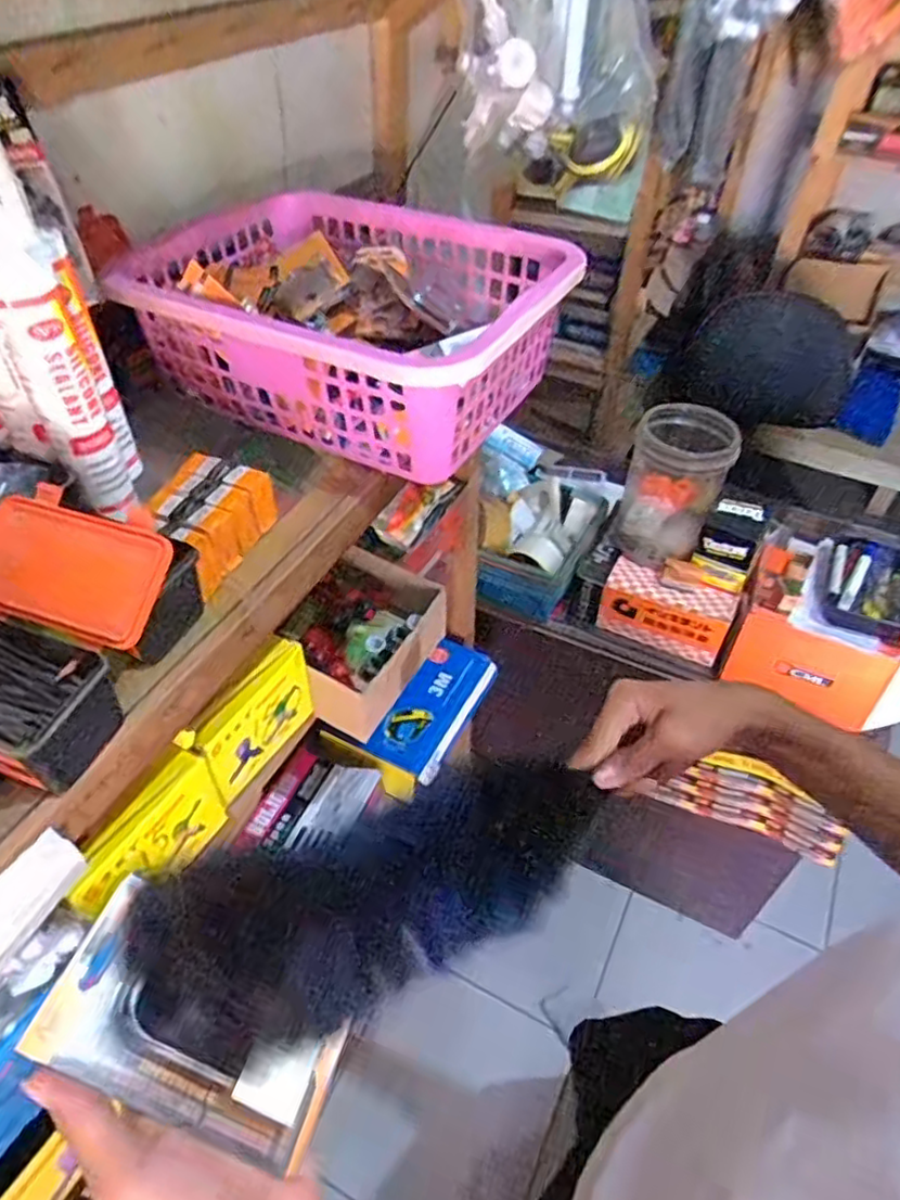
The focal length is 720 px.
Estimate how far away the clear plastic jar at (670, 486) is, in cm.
105.2
